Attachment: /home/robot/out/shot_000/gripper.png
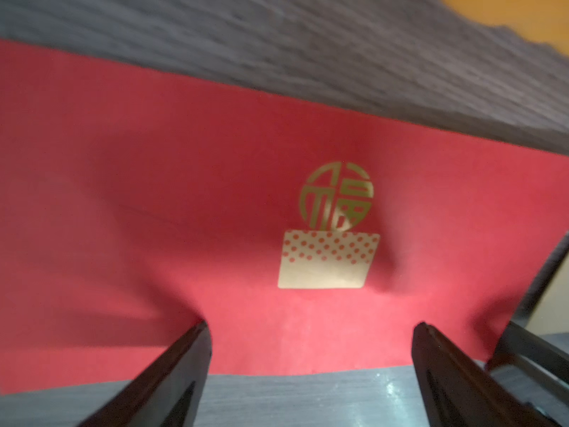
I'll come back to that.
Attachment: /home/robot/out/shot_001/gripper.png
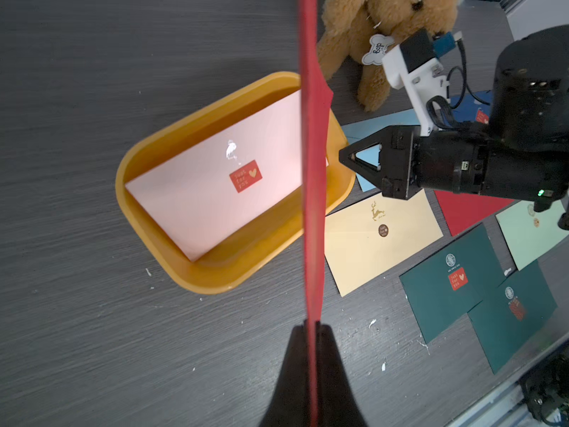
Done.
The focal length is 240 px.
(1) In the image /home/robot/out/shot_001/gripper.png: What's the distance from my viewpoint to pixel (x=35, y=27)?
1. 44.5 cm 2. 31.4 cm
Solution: 2
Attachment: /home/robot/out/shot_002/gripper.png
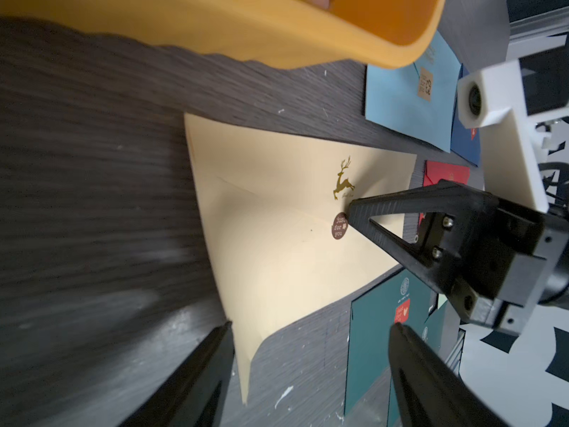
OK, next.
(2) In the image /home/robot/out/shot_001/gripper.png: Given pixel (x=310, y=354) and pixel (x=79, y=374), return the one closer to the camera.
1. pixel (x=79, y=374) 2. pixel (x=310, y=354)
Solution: 2
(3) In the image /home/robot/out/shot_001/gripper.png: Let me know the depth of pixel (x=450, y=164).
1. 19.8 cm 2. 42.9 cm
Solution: 1
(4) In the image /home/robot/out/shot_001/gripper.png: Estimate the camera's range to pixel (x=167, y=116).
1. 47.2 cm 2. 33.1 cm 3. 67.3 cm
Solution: 2
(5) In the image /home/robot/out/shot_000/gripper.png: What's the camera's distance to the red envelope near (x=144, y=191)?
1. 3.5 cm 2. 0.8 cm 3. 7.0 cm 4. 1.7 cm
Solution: 3
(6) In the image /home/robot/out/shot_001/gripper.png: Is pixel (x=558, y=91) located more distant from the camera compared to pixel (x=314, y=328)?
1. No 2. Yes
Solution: 2
